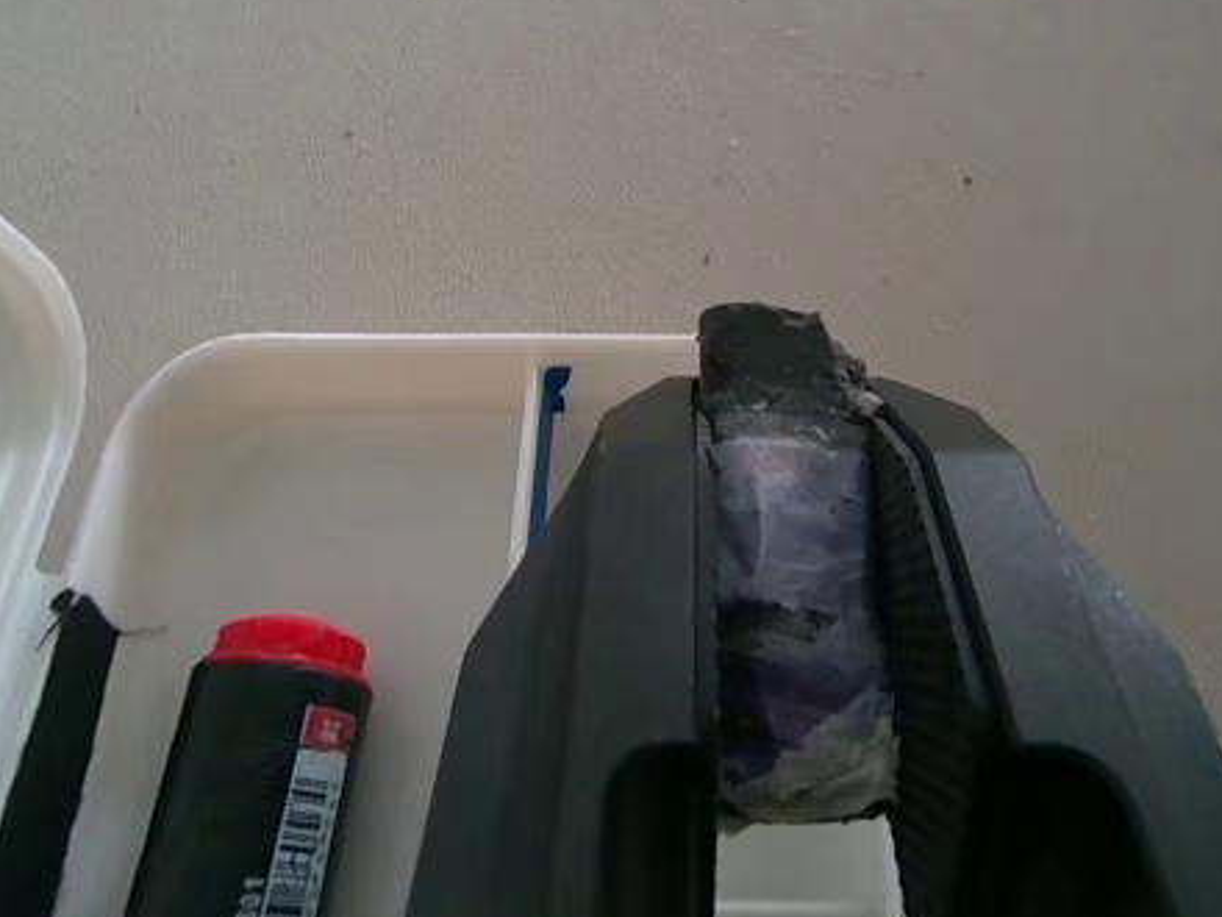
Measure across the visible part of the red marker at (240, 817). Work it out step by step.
Actual size ~ 2.2 cm
Endpoints: (157, 798), (333, 839)
Apparent size = sqrt((333 - 157)**2 + (839 - 798)**2) = 181 px
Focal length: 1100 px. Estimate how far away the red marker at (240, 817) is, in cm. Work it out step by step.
Distance from the camera = focal length * actual size / apparent size = 1100 * 2.2 / 181 = 13.4 cm
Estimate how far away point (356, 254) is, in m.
0.192
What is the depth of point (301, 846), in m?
0.135
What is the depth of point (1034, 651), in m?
0.063
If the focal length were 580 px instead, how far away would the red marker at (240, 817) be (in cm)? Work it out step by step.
Distance from the camera = focal length * actual size / apparent size = 580 * 2.2 / 181 = 7.0 cm
